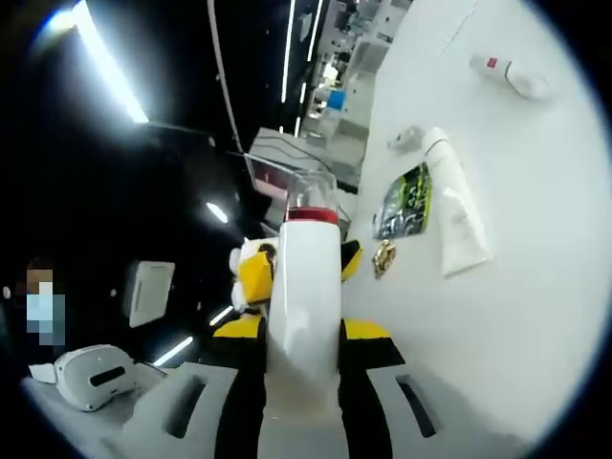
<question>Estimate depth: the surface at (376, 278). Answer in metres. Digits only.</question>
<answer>0.335</answer>
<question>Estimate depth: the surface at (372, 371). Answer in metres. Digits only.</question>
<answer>0.057</answer>
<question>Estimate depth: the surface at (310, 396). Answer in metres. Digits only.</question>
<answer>0.078</answer>
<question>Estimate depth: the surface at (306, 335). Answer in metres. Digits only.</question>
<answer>0.090</answer>
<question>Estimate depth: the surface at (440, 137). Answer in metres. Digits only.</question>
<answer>0.194</answer>
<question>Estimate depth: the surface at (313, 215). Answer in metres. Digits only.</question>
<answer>0.118</answer>
